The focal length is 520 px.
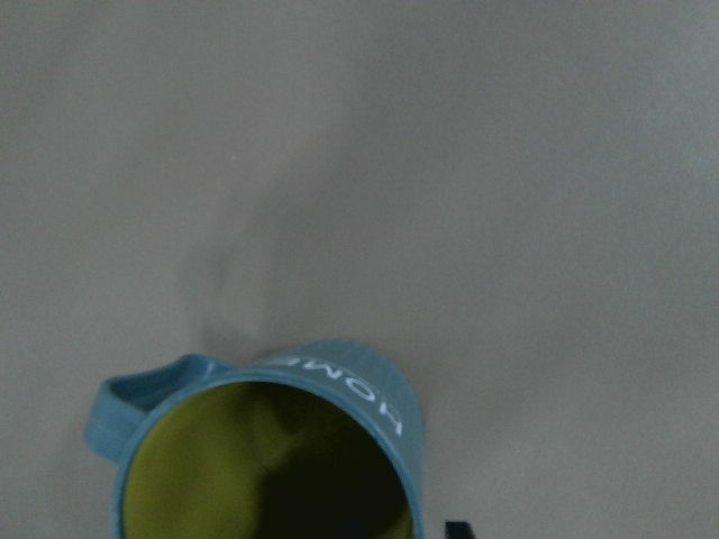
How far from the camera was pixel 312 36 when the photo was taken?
22.8 cm

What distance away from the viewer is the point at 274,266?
230 millimetres

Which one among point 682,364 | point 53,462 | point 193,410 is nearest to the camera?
point 193,410

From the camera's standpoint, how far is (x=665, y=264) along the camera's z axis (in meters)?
0.207

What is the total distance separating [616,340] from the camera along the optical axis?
209 mm

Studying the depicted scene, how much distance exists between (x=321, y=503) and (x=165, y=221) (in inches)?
5.54

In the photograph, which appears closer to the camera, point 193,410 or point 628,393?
point 193,410

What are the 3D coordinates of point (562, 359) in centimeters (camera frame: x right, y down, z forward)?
(8.2, 3.8, 21.2)

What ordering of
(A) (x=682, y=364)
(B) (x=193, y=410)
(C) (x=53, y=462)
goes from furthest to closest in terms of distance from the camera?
1. (C) (x=53, y=462)
2. (A) (x=682, y=364)
3. (B) (x=193, y=410)

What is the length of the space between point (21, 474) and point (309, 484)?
145 mm

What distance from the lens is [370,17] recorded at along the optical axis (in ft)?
0.737

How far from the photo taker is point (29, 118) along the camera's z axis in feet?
0.811

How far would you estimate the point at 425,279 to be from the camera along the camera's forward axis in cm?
22.0

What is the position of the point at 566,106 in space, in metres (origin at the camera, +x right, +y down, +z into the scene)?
(0.084, -0.066, 0.213)

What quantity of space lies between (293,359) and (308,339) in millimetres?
47

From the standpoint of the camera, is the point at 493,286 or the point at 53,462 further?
the point at 53,462

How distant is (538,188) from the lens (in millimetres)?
214

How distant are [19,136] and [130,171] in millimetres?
60

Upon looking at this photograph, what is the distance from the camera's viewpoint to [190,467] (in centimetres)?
16.6

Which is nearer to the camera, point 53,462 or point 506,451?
point 506,451

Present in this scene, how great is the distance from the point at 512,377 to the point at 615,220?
76 mm

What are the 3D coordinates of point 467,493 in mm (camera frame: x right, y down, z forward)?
(45, 95, 217)

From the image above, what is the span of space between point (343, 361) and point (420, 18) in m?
0.148
